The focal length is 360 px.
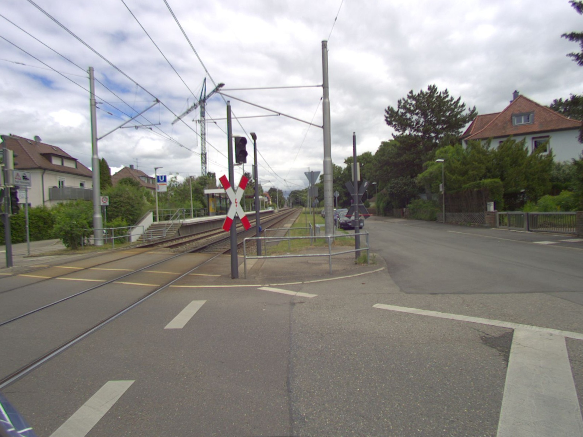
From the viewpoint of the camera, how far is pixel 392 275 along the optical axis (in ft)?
28.4

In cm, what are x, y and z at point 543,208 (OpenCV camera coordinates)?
(1482, -57, 2176)

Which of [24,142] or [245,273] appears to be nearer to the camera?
[245,273]

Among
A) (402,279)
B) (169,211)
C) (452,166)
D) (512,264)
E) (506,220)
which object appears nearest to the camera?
(402,279)

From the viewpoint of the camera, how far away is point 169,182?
32.0 meters

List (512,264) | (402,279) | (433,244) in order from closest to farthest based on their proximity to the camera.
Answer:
(402,279) → (512,264) → (433,244)

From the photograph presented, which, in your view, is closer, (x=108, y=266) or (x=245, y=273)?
(x=245, y=273)

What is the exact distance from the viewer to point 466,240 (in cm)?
1713

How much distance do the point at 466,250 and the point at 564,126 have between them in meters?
26.0

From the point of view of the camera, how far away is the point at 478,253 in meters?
12.5

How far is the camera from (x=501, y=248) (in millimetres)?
13512

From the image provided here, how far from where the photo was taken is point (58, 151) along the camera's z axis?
47.3m

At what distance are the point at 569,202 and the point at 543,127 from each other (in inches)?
498

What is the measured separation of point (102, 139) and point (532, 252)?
1909 cm

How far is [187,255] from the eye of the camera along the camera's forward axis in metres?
13.7

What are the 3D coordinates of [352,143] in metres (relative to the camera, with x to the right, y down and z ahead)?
(1.94, -2.32, 11.60)

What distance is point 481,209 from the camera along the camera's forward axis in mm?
24726

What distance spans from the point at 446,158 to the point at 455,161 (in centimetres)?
270

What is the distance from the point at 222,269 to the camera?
32.2ft

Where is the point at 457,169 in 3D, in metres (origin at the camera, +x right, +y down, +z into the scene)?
(12.61, -3.59, 27.92)

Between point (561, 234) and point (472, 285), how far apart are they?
44.0 ft

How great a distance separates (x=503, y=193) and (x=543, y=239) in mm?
7722

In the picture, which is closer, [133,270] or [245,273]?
[245,273]
